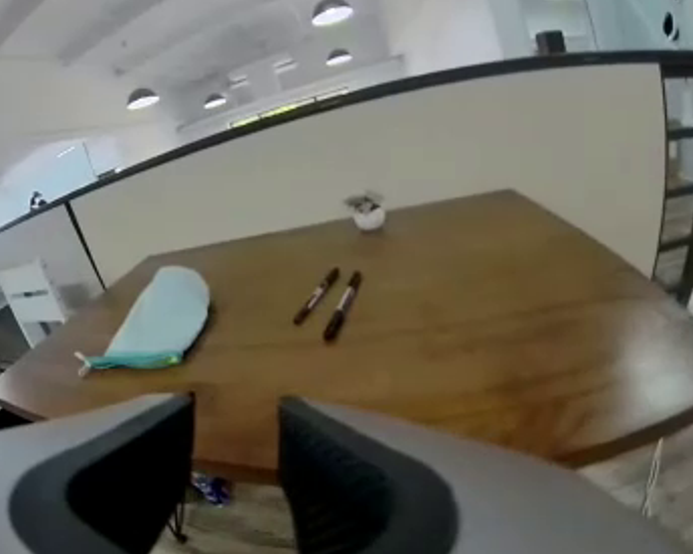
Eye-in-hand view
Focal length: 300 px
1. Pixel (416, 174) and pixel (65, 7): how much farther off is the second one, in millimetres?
976mm
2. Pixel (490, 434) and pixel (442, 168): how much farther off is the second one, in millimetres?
461mm
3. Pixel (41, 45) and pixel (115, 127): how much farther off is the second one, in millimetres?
1906mm
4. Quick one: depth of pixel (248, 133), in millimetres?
646mm
